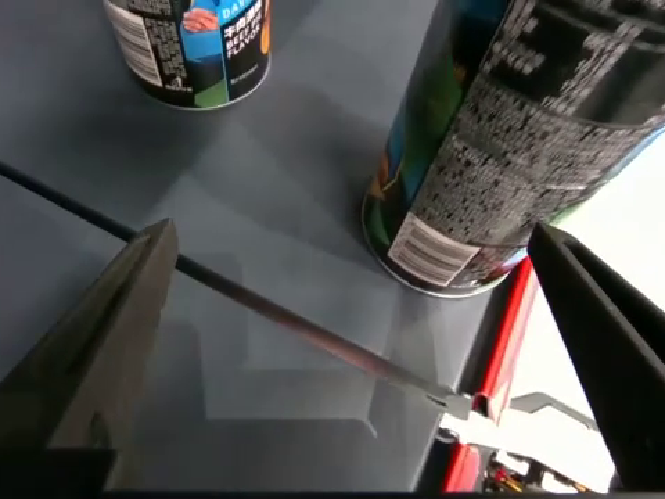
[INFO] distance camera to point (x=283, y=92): 21.8 cm
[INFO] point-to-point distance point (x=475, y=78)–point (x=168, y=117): 15.0 cm
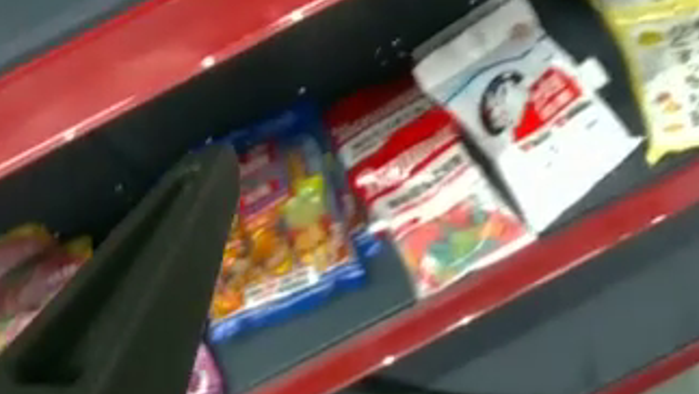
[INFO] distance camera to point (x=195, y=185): 11.6 cm
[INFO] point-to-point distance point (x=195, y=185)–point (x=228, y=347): 64.0 cm
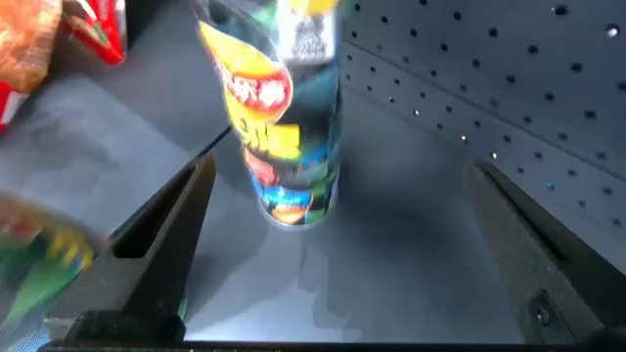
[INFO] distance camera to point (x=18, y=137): 30.4 cm
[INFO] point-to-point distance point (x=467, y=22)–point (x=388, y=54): 6.9 cm
